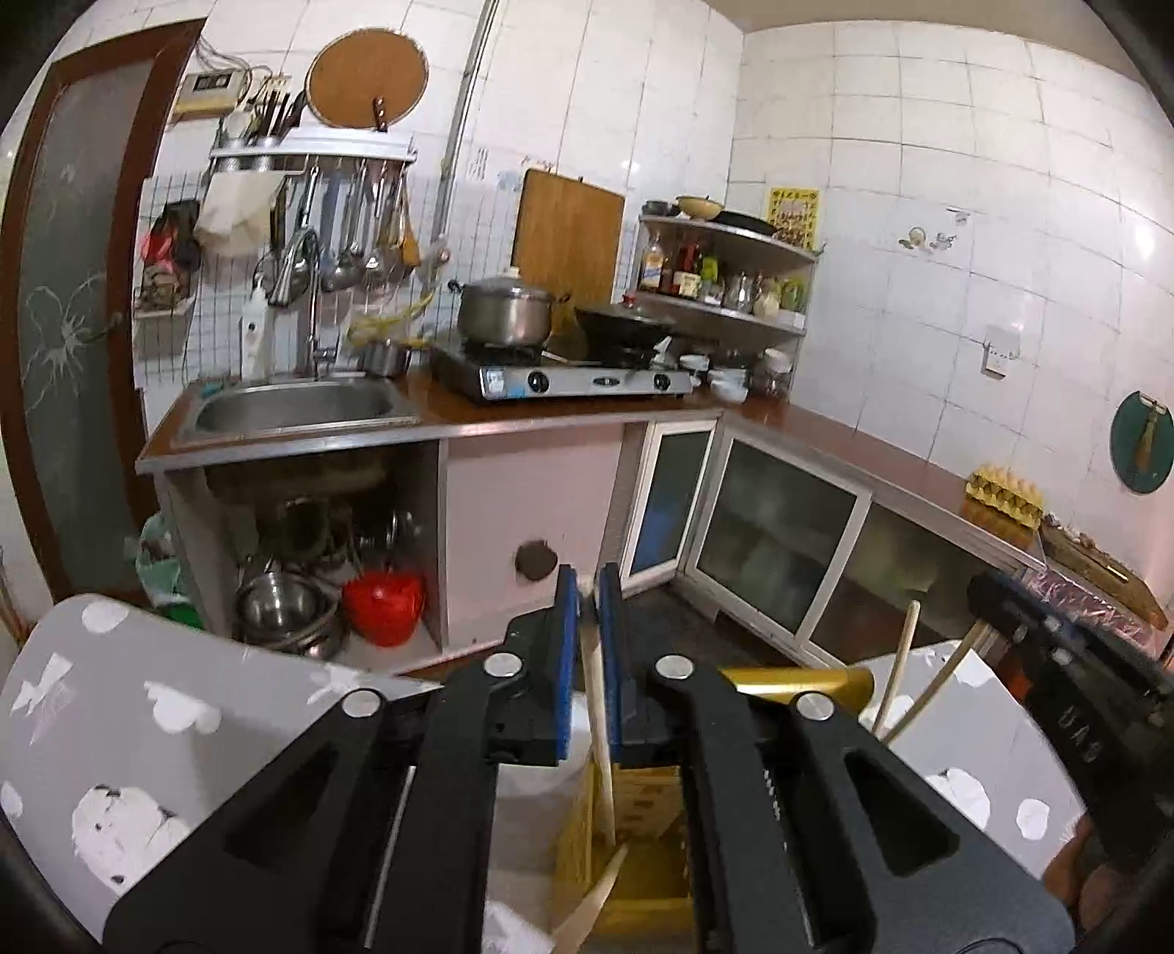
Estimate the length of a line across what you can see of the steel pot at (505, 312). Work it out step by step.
Actual span ~ 24.7 cm
Edge pixels: (457, 321), (553, 300)
Span in pixels = sqrt((553 - 457)**2 + (321 - 300)**2) = 98 px
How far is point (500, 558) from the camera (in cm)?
114.7
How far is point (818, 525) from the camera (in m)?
1.200
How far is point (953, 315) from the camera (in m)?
1.169
